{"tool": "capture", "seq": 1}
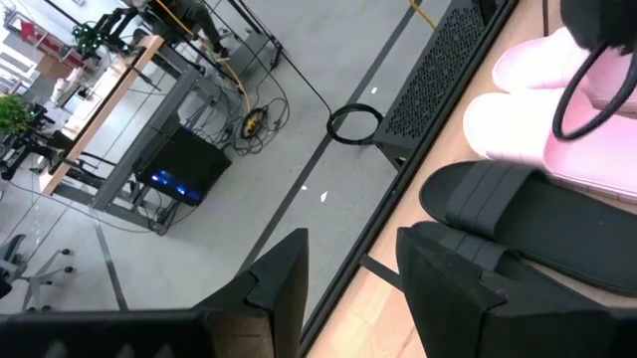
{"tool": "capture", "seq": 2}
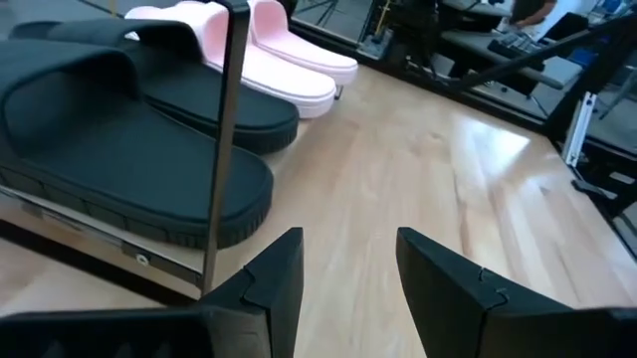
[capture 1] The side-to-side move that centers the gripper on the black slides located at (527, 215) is 21.1 centimetres right.
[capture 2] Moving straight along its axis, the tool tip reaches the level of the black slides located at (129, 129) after 10.4 centimetres.
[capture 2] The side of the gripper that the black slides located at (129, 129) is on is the left.
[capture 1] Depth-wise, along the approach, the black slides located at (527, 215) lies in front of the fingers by 21.6 centimetres.
